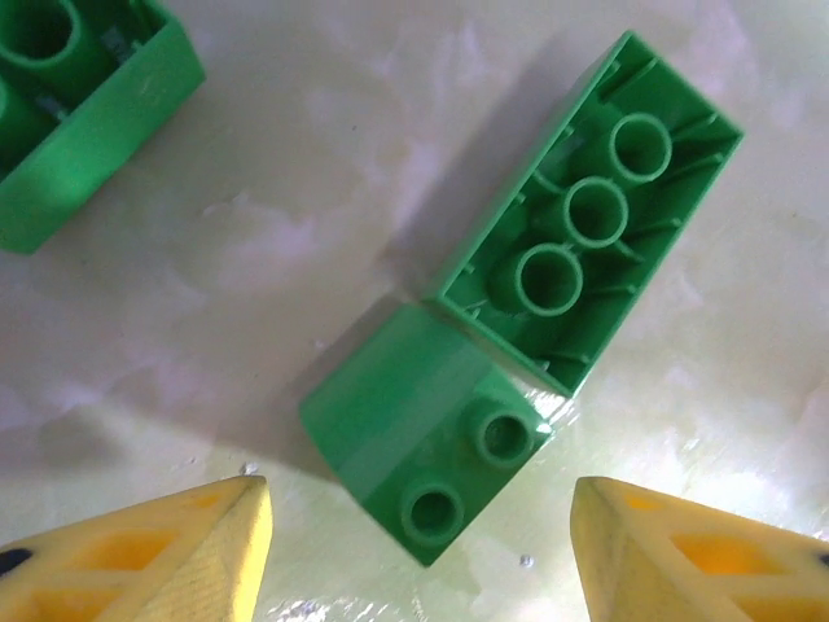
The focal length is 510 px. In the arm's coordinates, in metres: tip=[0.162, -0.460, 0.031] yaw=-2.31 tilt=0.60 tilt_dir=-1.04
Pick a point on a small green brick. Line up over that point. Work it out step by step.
Small green brick: at (415, 442)
Going straight down, the gripper lands at: (420, 469)
Error right in the picture ≈ -0.003 m
Error up in the picture ≈ 0.008 m
Picture right, in the arm's axes = (cos(yaw), sin(yaw)) = (cos(-2.31), sin(-2.31)) = (-0.674, -0.739)
Picture up, in the arm's axes = (-sin(yaw), cos(yaw)) = (0.739, -0.674)
Move = error right * picture right + error up * picture up = -0.003 * (-0.674, -0.739) + 0.008 * (0.739, -0.674) = (0.008, -0.003) m
New position = tip + move = (0.162, -0.460) + (0.008, -0.003) = (0.170, -0.463) m
Length of the move = sqrt(0.008^2 + (-0.003)^2) = 0.009 m
Lined up before moving (within 0.02 m)? 0.009 < 0.02, so yes
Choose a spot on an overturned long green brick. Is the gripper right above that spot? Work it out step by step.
Overturned long green brick: at (590, 214)
Going straight down, the gripper lands at: (420, 469)
Error right in the picture ≈ 0.033 m
Error up in the picture ≈ 0.049 m
Picture right, in the arm's axes = (cos(yaw), sin(yaw)) = (cos(-2.31), sin(-2.31)) = (-0.674, -0.739)
Picture up, in the arm's axes = (-sin(yaw), cos(yaw)) = (0.739, -0.674)
Move = error right * picture right + error up * picture up = 0.033 * (-0.674, -0.739) + 0.049 * (0.739, -0.674) = (0.014, -0.057) m
New position = tip + move = (0.162, -0.460) + (0.014, -0.057) = (0.176, -0.517) m
Length of the move = sqrt(0.014^2 + (-0.057)^2) = 0.059 m
Lined up (within 0.02 m)? 0.059 >= 0.02, so no
